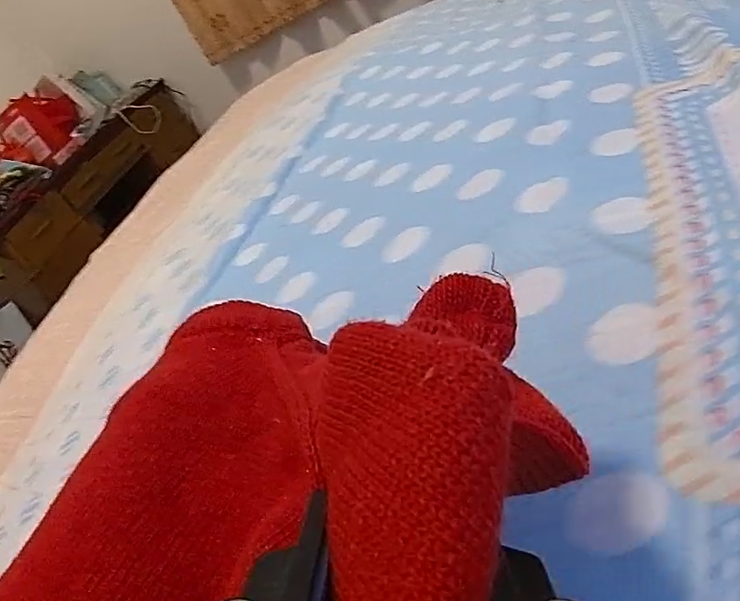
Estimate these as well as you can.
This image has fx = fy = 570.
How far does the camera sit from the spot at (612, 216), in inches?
Depth: 9.2in.
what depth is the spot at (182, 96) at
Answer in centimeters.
226.6cm or so.
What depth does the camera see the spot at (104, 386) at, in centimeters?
Roughly 42.4cm.
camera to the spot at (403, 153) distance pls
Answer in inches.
Looks like 16.7in.
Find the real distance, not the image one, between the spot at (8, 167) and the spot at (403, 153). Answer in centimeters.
Just about 205.8cm.
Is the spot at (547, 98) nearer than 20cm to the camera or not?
No.
